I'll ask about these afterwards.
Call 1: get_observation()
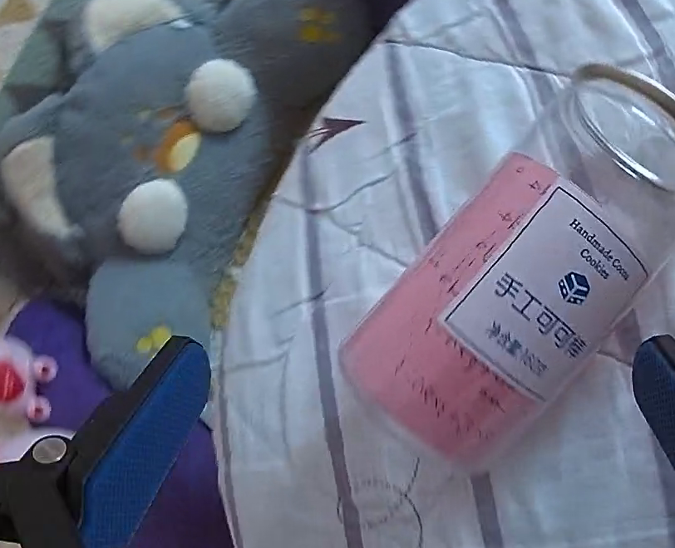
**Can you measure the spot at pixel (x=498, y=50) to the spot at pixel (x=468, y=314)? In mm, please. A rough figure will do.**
It comes to 154 mm.

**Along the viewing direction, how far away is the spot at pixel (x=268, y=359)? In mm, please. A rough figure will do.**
The camera is 247 mm from the spot at pixel (x=268, y=359).

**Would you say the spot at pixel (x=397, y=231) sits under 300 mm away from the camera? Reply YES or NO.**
YES

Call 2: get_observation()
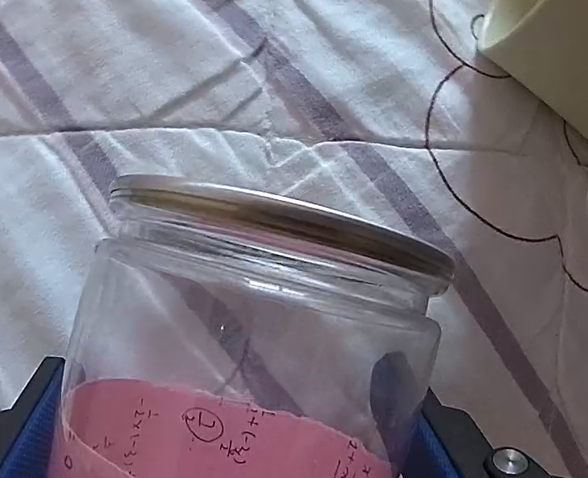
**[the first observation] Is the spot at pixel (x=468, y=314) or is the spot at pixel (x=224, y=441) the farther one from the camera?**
Probably the spot at pixel (x=224, y=441).

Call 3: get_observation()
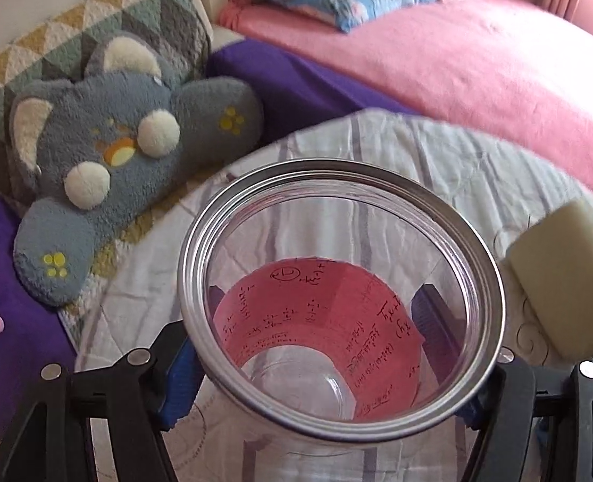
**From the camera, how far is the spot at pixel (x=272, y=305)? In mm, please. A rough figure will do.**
I'd estimate 125 mm.

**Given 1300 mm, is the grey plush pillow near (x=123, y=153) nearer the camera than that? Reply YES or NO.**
YES

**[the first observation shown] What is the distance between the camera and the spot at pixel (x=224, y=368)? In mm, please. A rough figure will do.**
About 264 mm.

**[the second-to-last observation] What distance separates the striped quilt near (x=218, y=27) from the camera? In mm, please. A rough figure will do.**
It's roughly 137 mm from the lens.

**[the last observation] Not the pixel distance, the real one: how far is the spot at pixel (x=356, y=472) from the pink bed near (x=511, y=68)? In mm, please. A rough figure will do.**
Looks like 966 mm.

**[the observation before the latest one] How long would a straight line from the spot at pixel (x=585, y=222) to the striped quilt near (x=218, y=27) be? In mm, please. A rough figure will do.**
Approximately 132 mm.

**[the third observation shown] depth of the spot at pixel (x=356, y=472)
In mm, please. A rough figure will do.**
Looks like 156 mm.

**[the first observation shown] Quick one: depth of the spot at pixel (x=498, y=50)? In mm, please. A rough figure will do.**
224 mm.

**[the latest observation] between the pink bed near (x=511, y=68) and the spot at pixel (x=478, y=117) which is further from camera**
I think the pink bed near (x=511, y=68).

